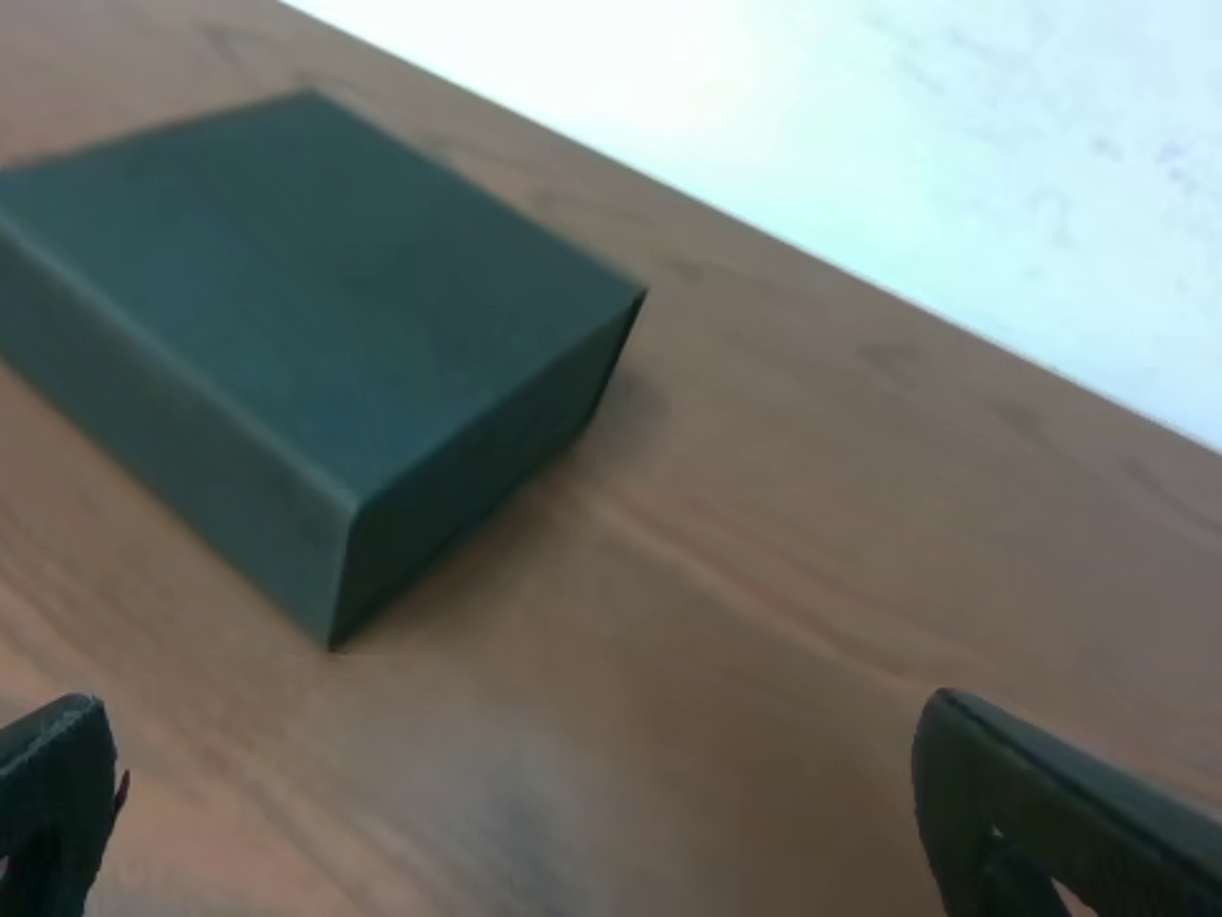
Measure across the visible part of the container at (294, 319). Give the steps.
Real size ≈ 18.6 cm
Edges: (126, 468), (411, 151)
Size in pixels = √((411 - 126)² + (468 - 151)²) = 426 px
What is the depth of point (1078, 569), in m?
0.424
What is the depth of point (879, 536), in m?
0.405
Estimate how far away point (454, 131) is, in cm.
59.8
